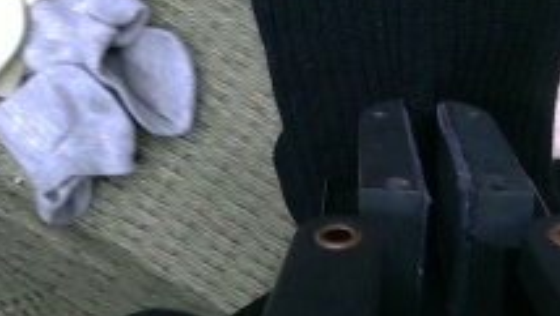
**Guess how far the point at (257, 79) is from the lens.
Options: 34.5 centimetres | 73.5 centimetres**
34.5 centimetres

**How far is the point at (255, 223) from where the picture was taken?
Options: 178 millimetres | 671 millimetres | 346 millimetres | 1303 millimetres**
346 millimetres

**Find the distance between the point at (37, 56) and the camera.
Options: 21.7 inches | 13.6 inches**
13.6 inches

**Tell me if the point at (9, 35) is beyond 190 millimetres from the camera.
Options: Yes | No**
Yes

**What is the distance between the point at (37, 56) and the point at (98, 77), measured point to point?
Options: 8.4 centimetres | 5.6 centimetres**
5.6 centimetres

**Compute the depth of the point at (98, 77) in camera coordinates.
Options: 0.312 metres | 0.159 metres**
0.312 metres

